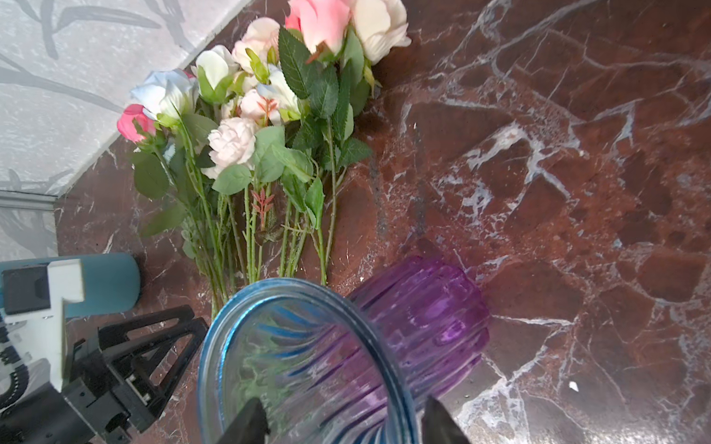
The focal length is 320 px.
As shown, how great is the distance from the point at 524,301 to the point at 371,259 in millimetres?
145

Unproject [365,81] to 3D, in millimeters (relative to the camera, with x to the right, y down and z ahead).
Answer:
(9, -131, 322)

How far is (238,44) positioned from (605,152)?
37.2 cm

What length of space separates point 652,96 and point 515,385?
0.23m

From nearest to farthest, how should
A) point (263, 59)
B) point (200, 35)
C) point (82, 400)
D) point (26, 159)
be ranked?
point (82, 400) < point (263, 59) < point (200, 35) < point (26, 159)

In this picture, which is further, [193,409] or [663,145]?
[193,409]

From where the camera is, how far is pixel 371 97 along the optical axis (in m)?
0.35

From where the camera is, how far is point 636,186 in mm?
250

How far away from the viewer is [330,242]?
361 mm

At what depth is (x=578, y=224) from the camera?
26.4 centimetres

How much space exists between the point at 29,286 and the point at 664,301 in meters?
0.46

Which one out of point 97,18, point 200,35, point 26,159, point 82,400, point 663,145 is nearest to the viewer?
point 82,400

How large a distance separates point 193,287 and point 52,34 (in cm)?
40.2

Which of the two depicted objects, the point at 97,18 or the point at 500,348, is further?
the point at 97,18

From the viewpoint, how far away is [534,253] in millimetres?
277

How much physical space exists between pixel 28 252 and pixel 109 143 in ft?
1.22

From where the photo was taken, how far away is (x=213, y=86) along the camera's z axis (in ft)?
1.26

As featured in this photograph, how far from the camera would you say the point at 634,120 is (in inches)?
9.99

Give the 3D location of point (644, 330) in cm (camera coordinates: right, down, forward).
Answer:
(21.0, 7.5, 24.2)

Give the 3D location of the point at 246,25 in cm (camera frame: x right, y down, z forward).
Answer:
(-15.9, -26.4, 45.6)

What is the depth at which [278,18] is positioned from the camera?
0.43 m

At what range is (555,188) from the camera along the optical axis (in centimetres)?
27.3
